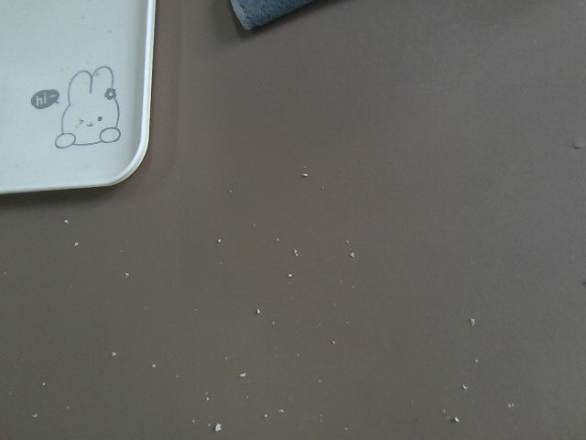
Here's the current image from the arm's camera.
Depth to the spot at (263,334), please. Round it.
Approx. 11 in
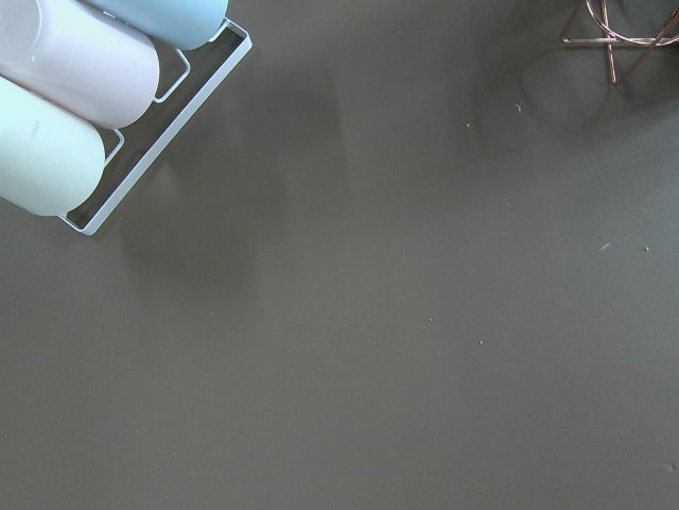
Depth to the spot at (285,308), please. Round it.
Approx. 16 in
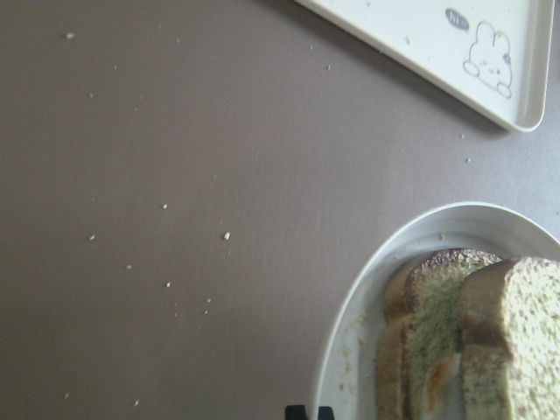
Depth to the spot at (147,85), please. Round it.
Approx. 9 in
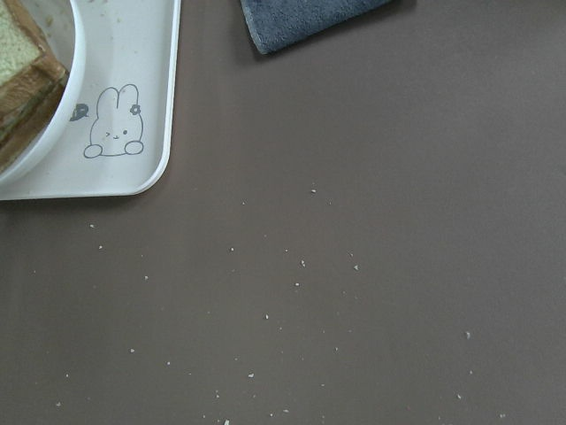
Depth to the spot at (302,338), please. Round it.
Approx. 11 in
